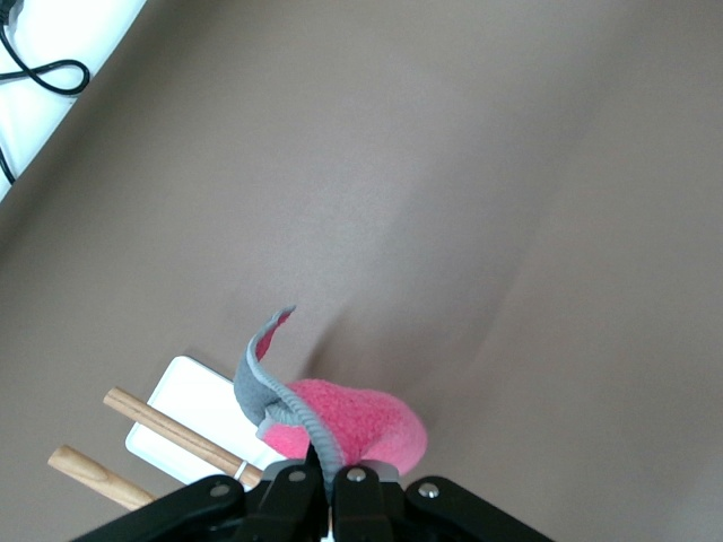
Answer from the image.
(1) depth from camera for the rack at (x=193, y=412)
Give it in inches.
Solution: Approximately 16.9in.
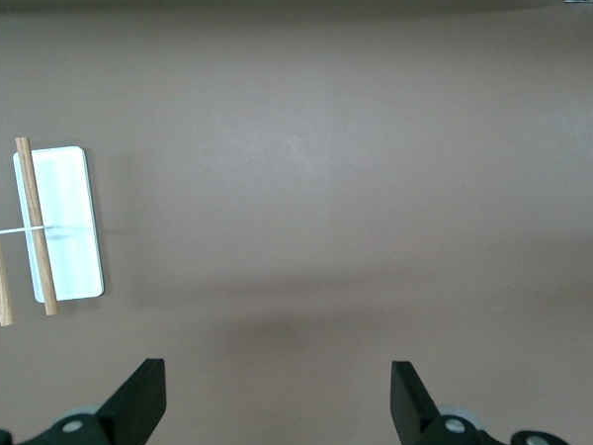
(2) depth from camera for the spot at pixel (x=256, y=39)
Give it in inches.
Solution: Approximately 23.4in.
